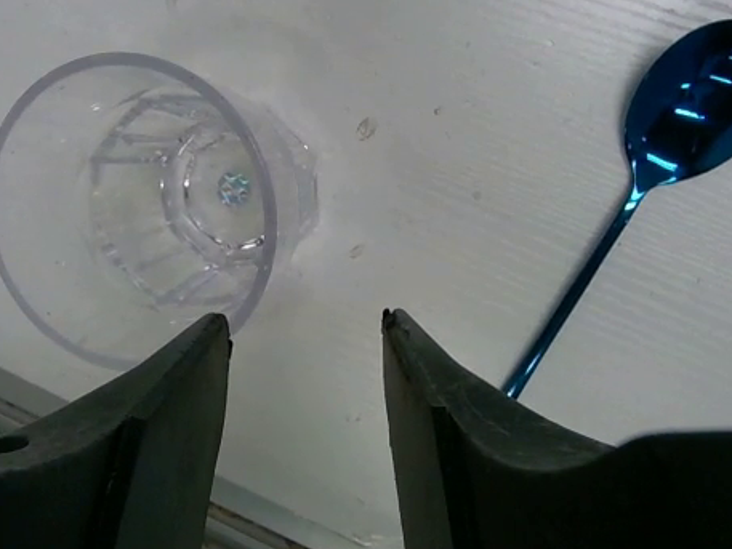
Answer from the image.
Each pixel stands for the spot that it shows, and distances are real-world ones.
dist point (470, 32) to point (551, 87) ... 34 mm
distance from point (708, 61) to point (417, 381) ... 155 mm
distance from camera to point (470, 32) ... 221 mm
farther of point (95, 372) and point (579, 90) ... point (95, 372)
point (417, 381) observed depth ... 100 mm
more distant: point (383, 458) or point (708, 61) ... point (383, 458)
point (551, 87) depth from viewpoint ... 221 mm
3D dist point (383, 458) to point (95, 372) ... 131 mm
